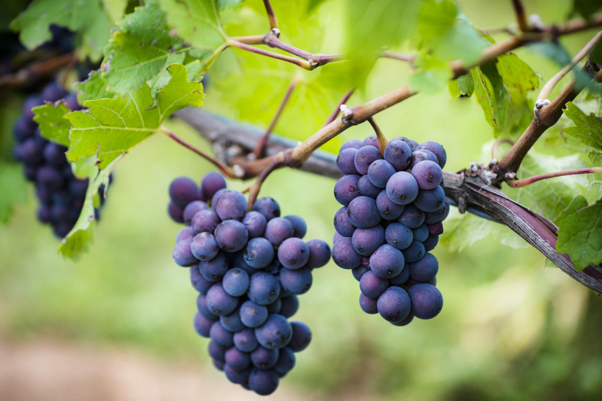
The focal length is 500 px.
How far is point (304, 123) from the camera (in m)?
0.359
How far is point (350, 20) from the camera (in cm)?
17.5
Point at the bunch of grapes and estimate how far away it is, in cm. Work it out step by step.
Location: (245, 277)
Edges: (213, 172), (276, 387)
Apparent size = √((276 - 213)² + (387 - 172)²) = 224 px
True size ≈ 11.4 cm
Depth = focal length × true size / apparent size = 500 × 11.4 / 224 = 25.4 cm
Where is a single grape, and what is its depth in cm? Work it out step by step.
Location: (425, 300)
Edges: (416, 284), (434, 316)
Apparent size = √((434 - 416)² + (316 - 284)²) = 37 px
True size ≈ 1.6 cm
Depth = focal length × true size / apparent size = 500 × 1.6 / 37 = 21.6 cm
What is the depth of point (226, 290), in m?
0.247
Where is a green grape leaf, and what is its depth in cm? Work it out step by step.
Location: (129, 118)
Edges: (67, 152), (199, 82)
Apparent size = √((199 - 67)² + (152 - 82)²) = 149 px
True size ≈ 7.5 cm
Depth = focal length × true size / apparent size = 500 × 7.5 / 149 = 25.2 cm
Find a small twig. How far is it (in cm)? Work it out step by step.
Location: (270, 54)
Edges: (226, 41), (314, 67)
Apparent size = √((314 - 226)² + (67 - 41)²) = 92 px
True size ≈ 4.4 cm
Depth = focal length × true size / apparent size = 500 × 4.4 / 92 = 23.9 cm
